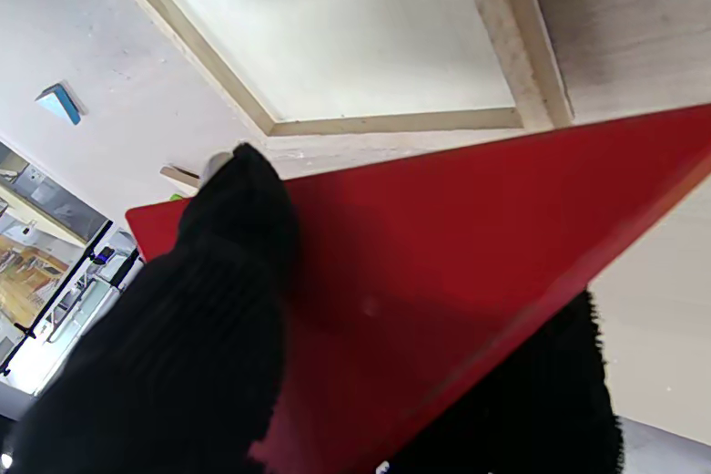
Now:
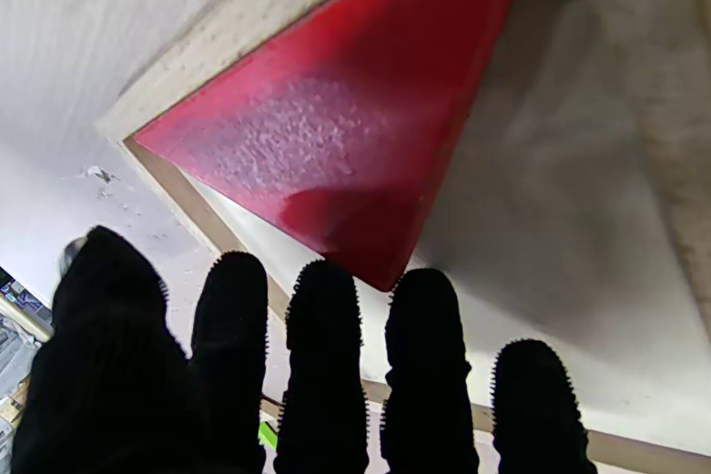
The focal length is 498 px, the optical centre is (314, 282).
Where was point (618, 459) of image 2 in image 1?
[443, 123]
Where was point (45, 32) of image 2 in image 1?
out of view
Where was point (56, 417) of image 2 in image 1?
on the gripper
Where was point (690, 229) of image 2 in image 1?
out of view
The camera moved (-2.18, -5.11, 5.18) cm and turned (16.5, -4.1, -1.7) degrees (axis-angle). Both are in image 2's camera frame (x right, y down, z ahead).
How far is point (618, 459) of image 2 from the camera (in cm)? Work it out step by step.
In image 1: (443, 123)
Lens distortion: small
Corrected for the turn = (443, 123) rotated by (-16.5, 4.1, 1.7) degrees = (477, 274)
Shift in y = 274 - 459 = -185 px
Pixels from centre = 274 - 282 = -8 px
Depth = (focal length · move down - pixels from centre · move ahead) / shift = (498 · (-5.11) - (-8) · 5.18) / (-185) = (-2544.78 - (-41.44)) / (-185) = -2503.34 / (-185) = 13.5 cm
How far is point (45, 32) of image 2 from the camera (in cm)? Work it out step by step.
In image 1: out of view, so can't triangulate
Depth ≈ 16.1 cm
